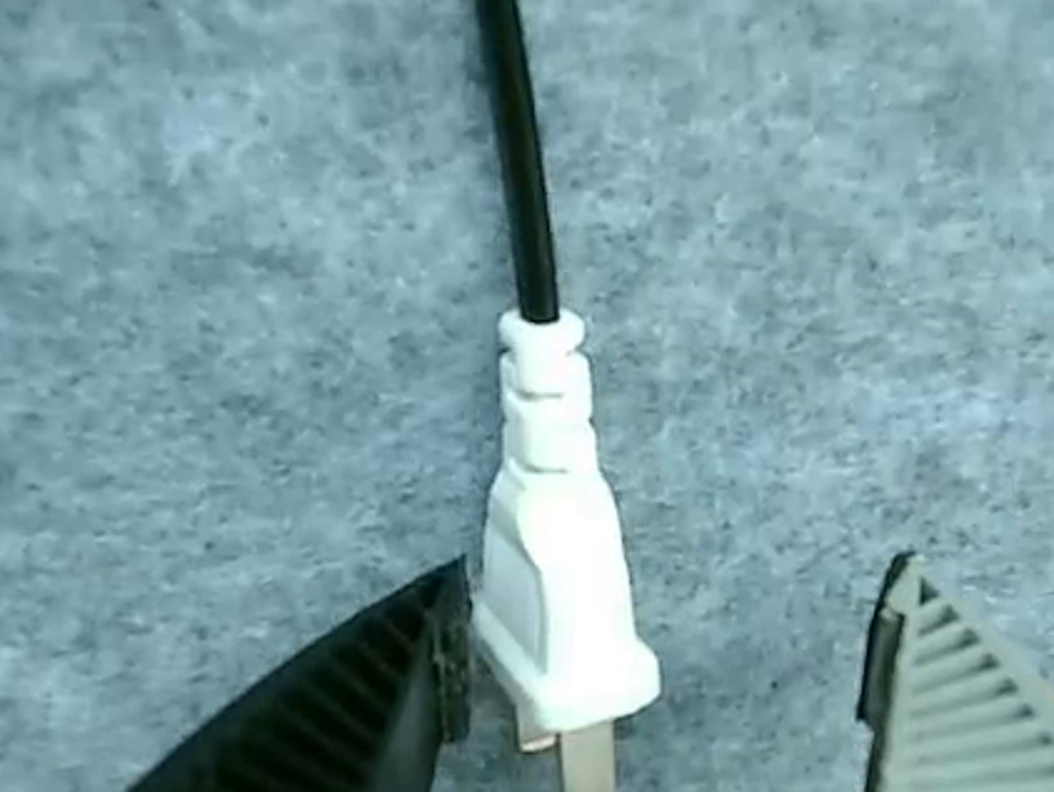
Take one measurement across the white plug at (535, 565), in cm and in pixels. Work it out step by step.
True span ~ 1.6 cm
Edge pixels: (483, 577), (622, 546)
Span in pixels = sqrt((622 - 483)**2 + (577 - 546)**2) = 142 px
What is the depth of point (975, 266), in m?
0.116
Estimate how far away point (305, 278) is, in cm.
10.7
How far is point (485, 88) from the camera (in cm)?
10.0
